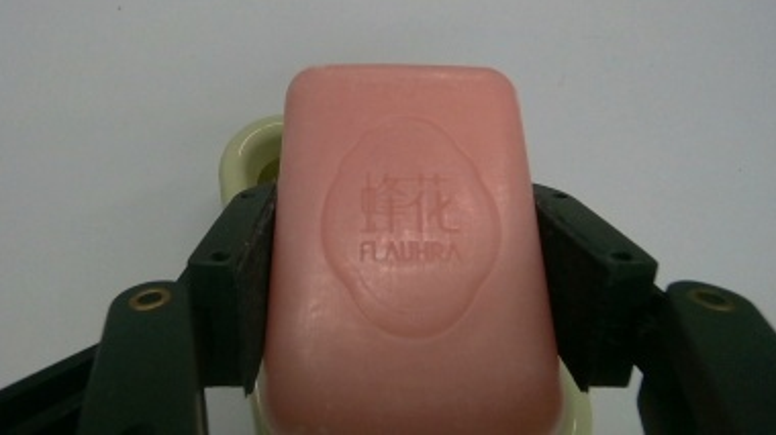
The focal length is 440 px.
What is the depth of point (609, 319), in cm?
6.9
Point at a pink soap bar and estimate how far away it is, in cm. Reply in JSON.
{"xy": [413, 344], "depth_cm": 7.2}
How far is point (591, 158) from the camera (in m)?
0.183
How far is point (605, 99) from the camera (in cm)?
19.7
